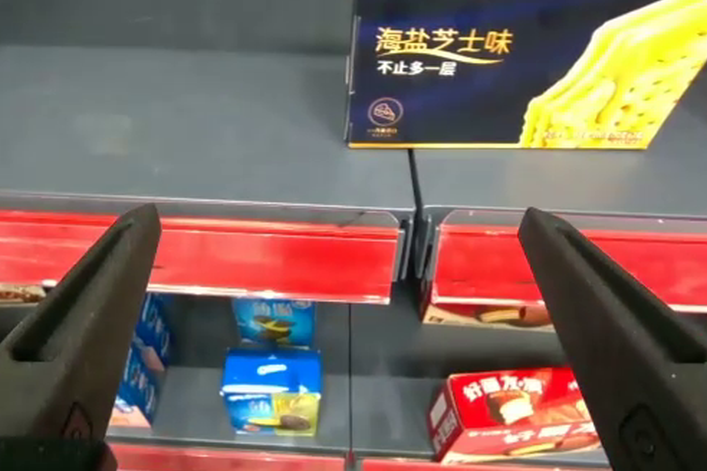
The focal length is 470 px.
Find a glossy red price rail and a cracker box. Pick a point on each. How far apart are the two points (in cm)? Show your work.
Glossy red price rail: at (306, 262), depth ≈ 22.6 cm
Cracker box: at (505, 62), depth ≈ 21.0 cm
Gap in the image plane ≈ 12.8 cm
Depth gap = 22.6 − 21.0 = 1.6 cm
Total distance = √(gap in the image plane² + depth gap²) = √(12.8² + 1.6²) = 12.9 cm
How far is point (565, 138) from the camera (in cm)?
24.0
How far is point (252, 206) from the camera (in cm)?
22.3
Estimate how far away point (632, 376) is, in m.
0.081
